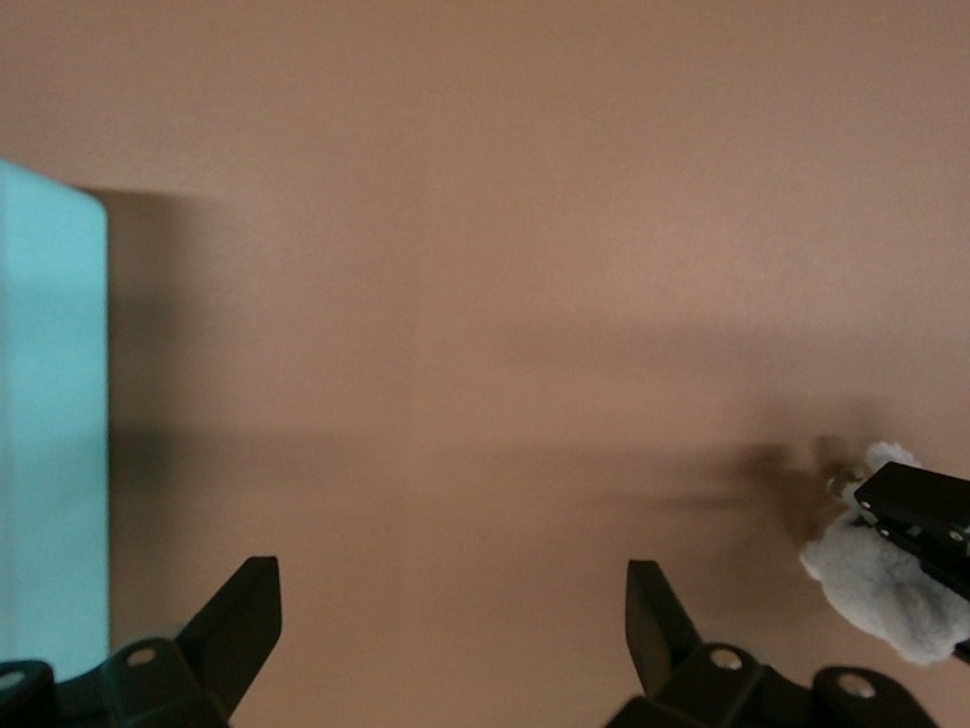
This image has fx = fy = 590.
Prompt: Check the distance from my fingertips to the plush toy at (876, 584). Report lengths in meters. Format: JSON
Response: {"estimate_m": 0.255}

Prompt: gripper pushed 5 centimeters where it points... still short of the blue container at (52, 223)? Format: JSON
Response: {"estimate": true}

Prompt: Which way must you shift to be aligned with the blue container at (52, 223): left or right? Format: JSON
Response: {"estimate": "left"}

